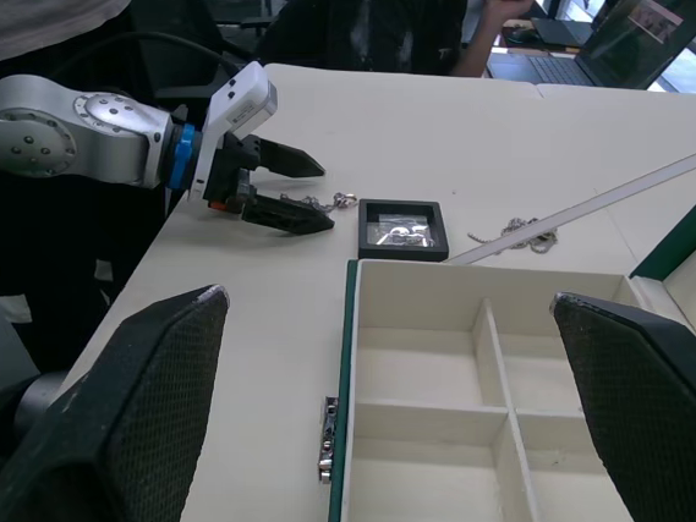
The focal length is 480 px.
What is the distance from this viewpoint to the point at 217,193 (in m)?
0.372

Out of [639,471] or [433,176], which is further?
[433,176]

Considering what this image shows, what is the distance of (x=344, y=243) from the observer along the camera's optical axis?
389 millimetres

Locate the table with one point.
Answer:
[387, 132]

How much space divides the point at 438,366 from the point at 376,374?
0.039 metres

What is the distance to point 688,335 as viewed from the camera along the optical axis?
0.236 ft

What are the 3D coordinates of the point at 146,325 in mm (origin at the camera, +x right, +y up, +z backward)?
(-31, -10, -73)

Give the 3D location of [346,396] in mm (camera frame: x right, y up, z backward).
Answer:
(-1, -60, -208)

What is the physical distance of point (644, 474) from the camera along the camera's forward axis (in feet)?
0.236

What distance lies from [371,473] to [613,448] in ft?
0.582

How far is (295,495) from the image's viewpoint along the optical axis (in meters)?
0.232

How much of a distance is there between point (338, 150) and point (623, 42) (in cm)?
84.8

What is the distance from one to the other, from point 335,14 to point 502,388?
84.1cm

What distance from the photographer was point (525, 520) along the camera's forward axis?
198 mm

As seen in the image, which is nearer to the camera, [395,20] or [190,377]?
[190,377]

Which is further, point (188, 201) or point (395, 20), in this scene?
point (395, 20)

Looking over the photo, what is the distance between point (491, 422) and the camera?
0.232 metres

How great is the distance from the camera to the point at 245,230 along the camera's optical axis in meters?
0.394
